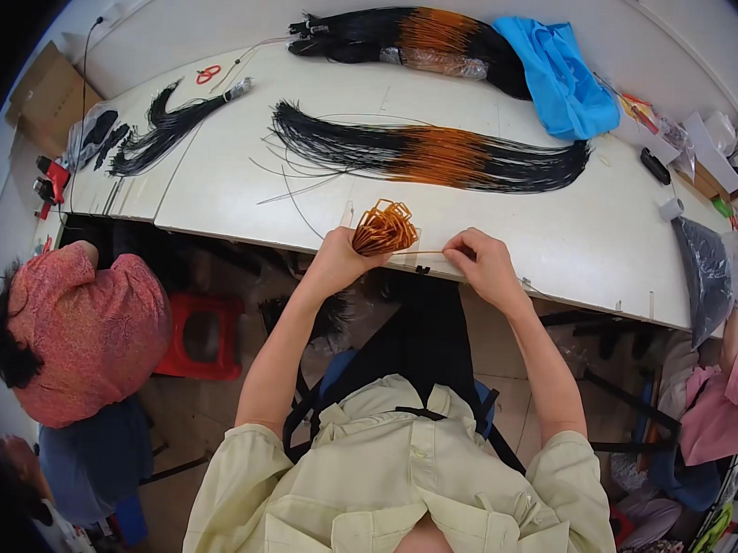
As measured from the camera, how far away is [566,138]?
417 millimetres

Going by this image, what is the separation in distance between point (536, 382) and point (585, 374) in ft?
3.328

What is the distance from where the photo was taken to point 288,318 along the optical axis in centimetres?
32.3

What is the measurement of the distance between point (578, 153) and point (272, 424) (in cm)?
71.5

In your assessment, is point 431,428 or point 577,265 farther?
point 577,265

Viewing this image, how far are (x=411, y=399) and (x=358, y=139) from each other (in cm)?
45.3

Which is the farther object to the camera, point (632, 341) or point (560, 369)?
point (632, 341)

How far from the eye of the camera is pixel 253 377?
1.062ft

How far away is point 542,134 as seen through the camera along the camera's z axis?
0.432 m

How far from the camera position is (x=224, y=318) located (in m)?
1.031

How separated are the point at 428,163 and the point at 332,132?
0.598 feet

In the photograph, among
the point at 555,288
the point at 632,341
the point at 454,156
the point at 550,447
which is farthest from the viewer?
the point at 632,341

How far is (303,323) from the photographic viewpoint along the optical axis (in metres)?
0.329

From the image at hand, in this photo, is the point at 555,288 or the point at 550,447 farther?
the point at 555,288

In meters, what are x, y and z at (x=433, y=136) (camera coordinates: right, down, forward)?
(0.105, -0.240, 0.432)

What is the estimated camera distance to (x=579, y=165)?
16.06 inches

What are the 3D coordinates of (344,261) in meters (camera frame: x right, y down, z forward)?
(-0.028, -0.017, 0.322)

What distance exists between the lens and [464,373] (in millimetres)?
544

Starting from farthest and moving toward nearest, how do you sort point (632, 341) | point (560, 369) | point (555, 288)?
point (632, 341), point (555, 288), point (560, 369)

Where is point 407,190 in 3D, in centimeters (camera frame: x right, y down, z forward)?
(5.7, -13.2, 41.8)

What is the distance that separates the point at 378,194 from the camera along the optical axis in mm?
421

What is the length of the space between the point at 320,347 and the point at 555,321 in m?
1.016

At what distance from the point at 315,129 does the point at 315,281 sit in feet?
1.039
